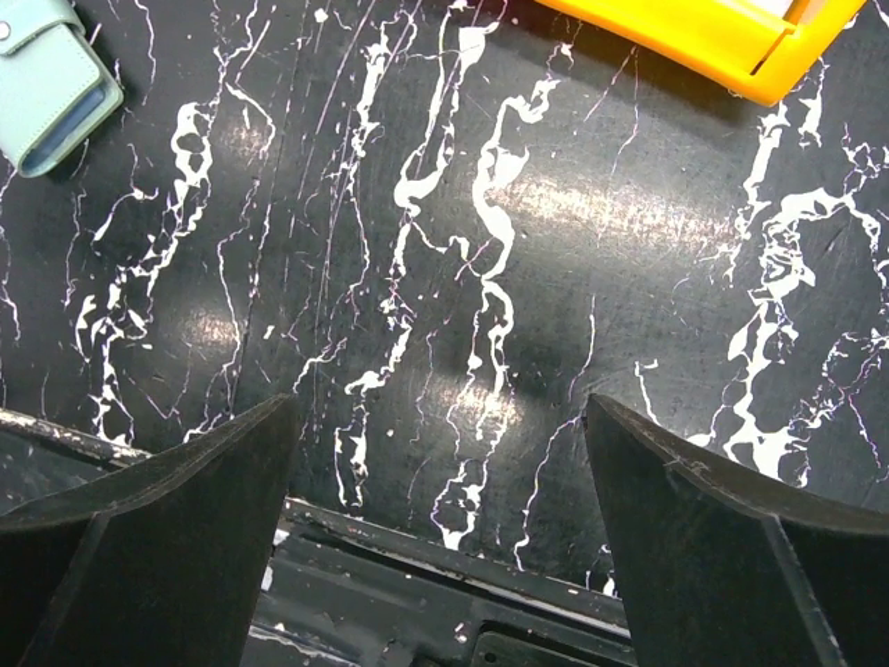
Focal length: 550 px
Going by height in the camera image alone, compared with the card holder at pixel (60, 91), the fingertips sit lower.
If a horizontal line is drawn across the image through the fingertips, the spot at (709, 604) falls below it.
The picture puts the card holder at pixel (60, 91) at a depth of 286 mm.
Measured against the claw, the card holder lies left.
